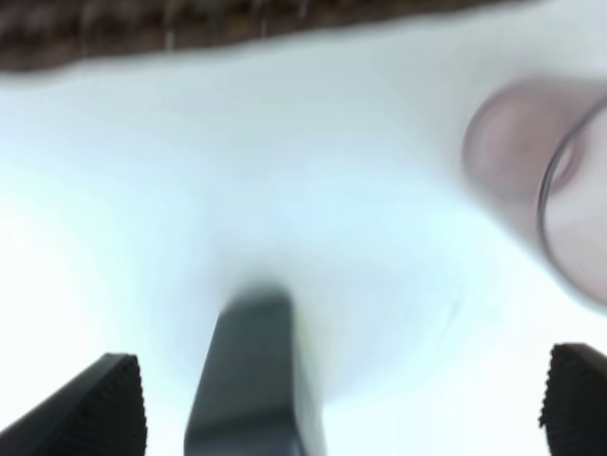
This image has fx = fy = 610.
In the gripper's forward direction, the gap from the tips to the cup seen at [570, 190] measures one hundred forty millimetres.
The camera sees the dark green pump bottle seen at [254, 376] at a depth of one hundred ninety-four millimetres.
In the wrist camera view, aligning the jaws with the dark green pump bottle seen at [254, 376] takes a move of twenty-seven millimetres left and forty-six millimetres down.
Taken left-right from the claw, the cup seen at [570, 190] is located ninety-eight millimetres right.
